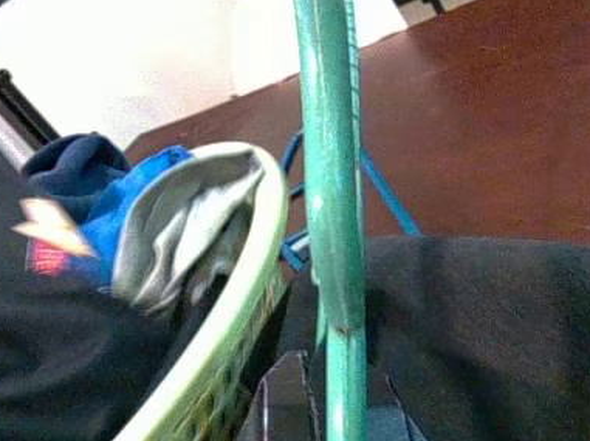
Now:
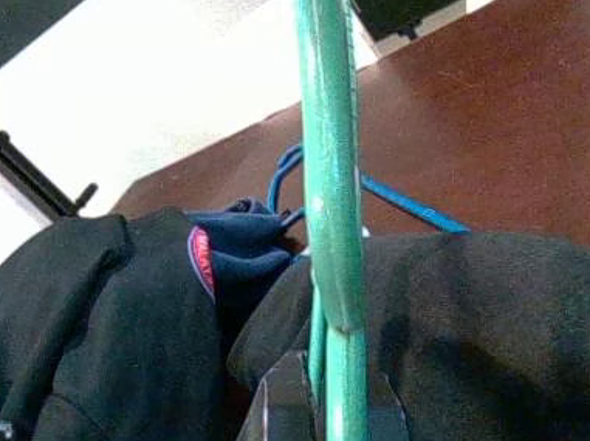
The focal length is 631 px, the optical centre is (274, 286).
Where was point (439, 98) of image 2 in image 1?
[465, 78]
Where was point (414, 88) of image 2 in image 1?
[439, 65]
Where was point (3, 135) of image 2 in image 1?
[5, 74]
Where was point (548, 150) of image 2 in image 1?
[582, 149]
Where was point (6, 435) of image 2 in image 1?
moved
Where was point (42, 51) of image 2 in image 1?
out of view
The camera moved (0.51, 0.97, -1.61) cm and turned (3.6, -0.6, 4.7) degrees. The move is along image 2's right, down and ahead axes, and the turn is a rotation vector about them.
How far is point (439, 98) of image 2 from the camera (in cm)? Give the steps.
Same point in image 1: (465, 78)
Lens distortion: small
Corrected for the turn = (465, 78) rotated by (-3.6, 0.6, -4.7) degrees = (453, 106)
Shift in x = 453 − 439 = 14 px
Pixels from centre = 453 − 274 = 179 px
Depth = (focal length × move right − pixels from centre × move ahead) / shift = (631 × 0.51 − 179 × (-1.61)) / 14 = (321.81 − (-288.19)) / 14 = 610 / 14 = 43.6 cm
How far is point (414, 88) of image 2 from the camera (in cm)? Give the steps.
Same point in image 1: (439, 65)
Lens distortion: small
Corrected for the turn = (439, 65) rotated by (-3.6, 0.6, -4.7) degrees = (426, 95)
Shift in x = 426 − 414 = 12 px
Pixels from centre = 426 − 274 = 152 px
Depth = (focal length × move right − pixels from centre × move ahead) / shift = (631 × 0.51 − 152 × (-1.61)) / 12 = (321.81 − (-244.72)) / 12 = 566.53 / 12 = 47.2 cm
